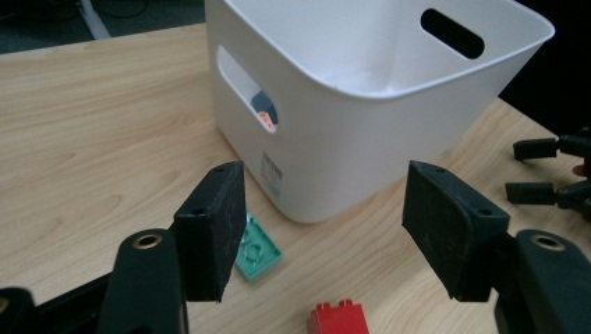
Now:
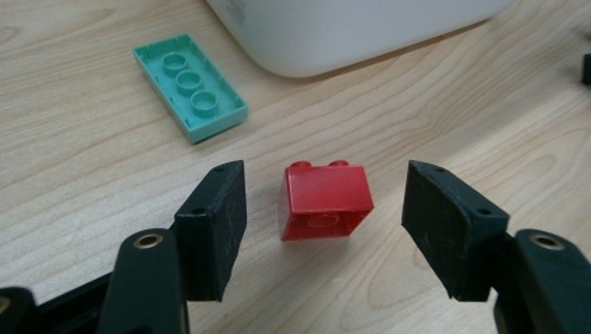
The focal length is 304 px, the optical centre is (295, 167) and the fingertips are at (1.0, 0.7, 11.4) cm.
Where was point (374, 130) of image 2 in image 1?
[364, 257]
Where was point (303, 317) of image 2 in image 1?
out of view
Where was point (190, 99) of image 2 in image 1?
[244, 250]
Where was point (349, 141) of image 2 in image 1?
[348, 268]
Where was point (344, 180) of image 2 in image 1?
[351, 317]
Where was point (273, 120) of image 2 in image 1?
[297, 256]
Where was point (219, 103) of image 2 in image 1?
[263, 251]
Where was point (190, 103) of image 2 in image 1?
[244, 253]
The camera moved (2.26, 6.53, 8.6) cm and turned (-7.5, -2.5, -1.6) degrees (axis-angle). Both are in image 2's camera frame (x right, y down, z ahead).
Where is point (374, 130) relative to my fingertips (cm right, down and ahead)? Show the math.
Match in image 1: (364, 257)
Lens distortion: small
Without the rotation = (364, 257) rotated by (7.5, 2.5, 1.6) degrees = (374, 218)
Parallax in y = 218 − 130 = 88 px
Pixels from centre = 218 − 167 = 51 px
Depth = (focal length × move down − pixels from centre × move ahead) / parallax = (304 × 6.53 − 51 × 8.6) / 88 = (1985.12 − 438.6) / 88 = 1546.52 / 88 = 17.6 cm
Right of the camera = (x − centre x) × depth / focal length = (374 − 295) × 17.6 / 304 = 4.6 cm
Down from the camera = (y − centre y) × depth / focal length = (130 − 167) × 17.6 / 304 = -2.1 cm
From the fingertips = (right, down, depth) − fingertips = (4.6, -2.1, 17.6) − (1.0, 0.7, 11.4) = (3.6, -2.8, 6.2) cm
Between the fingers? no
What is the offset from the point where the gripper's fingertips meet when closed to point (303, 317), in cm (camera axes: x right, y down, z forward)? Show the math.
Match in image 1: out of view, so can't triangulate
Depth by eye ≈ 11.7 cm
Right of the camera = (x − centre x) × depth / focal length = (303 − 295) × 11.7 / 304 = 0.3 cm
Down from the camera = (y − centre y) × depth / focal length = (317 − 167) × 11.7 / 304 = 5.8 cm
From the fingertips = (right, down, depth) − fingertips = (0.3, 5.8, 11.7) − (1.0, 0.7, 11.4) = (-0.7, 5.1, 0.3) cm
Between the fingers? no
